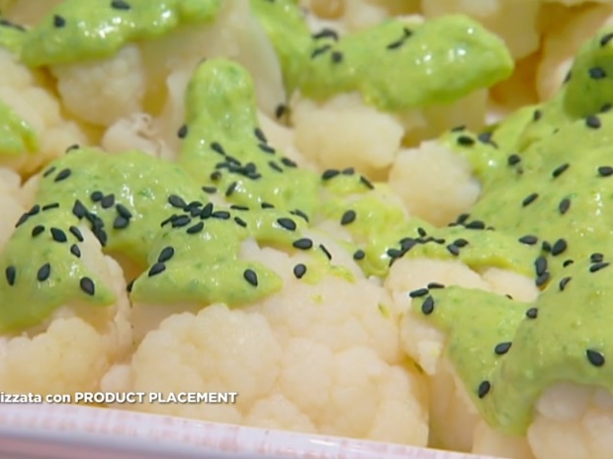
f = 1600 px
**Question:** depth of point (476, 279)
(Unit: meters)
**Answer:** About 0.274 m

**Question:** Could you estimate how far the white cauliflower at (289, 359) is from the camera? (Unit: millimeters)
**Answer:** About 259 mm

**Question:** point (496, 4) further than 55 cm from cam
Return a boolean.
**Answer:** False

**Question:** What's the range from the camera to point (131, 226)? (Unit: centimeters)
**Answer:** About 28.0 cm

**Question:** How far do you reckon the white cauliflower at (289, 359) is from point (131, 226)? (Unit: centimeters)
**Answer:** About 4.1 cm

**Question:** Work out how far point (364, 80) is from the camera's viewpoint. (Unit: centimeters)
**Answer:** About 32.0 cm

